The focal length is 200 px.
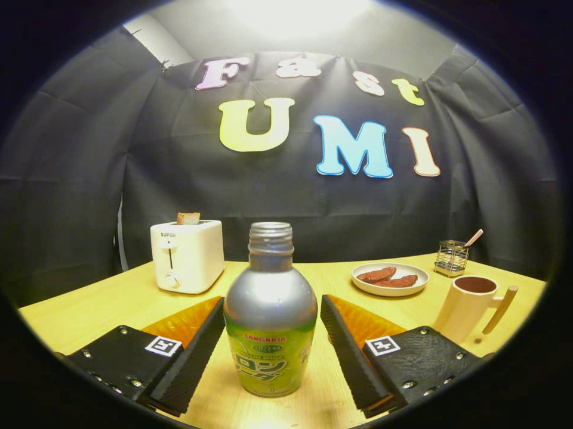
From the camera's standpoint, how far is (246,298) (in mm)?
103

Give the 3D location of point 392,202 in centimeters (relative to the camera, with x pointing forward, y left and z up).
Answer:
(71.9, -43.4, 6.1)

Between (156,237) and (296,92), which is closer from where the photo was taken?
(156,237)

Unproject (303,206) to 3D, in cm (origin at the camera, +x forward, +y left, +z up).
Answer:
(69.5, -6.1, 3.3)

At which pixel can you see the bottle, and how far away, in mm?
(270, 333), 91 mm

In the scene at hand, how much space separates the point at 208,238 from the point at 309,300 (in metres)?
0.357

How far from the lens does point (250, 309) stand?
97mm

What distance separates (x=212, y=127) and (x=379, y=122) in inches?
29.20

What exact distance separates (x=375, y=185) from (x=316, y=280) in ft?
1.657

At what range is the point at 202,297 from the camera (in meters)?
0.340

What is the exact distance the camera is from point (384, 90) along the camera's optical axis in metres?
0.761

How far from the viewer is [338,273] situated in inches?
19.19

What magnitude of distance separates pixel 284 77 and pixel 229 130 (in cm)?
45.2

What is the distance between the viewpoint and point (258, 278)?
0.368ft

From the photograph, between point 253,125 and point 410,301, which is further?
point 253,125

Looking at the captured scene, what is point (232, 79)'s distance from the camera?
28.76 inches

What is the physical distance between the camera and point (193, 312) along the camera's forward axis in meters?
0.107
